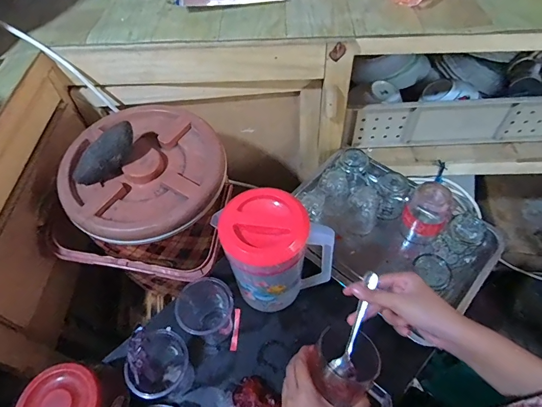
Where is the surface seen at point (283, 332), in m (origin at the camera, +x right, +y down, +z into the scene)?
(0.023, 0.228, 0.642)

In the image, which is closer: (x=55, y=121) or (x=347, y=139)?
(x=55, y=121)

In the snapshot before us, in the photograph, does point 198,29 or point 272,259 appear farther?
point 198,29

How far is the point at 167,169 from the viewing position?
2.042 ft

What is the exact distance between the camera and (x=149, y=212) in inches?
22.38

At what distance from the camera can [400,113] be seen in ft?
2.741

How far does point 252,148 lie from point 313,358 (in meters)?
0.537

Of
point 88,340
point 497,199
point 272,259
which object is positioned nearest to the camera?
point 272,259

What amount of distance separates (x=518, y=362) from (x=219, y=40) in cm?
63.8

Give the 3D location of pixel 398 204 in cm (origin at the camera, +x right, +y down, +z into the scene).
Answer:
(26.5, 0.2, 75.5)

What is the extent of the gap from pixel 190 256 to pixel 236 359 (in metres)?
0.195

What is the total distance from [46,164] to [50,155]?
0.072 ft

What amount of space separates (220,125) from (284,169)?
0.205 metres

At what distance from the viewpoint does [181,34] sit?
0.676 meters

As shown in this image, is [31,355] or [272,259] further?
[31,355]

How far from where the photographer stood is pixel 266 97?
78.0cm

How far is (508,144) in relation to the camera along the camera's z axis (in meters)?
0.886

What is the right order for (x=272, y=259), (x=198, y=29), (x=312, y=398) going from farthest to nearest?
(x=198, y=29)
(x=272, y=259)
(x=312, y=398)

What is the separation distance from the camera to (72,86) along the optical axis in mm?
730

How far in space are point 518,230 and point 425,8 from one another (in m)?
0.976

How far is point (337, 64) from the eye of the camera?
679mm

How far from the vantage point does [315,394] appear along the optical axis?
43.7 cm

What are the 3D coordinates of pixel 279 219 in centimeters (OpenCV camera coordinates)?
(1.1, 2.3, 51.1)
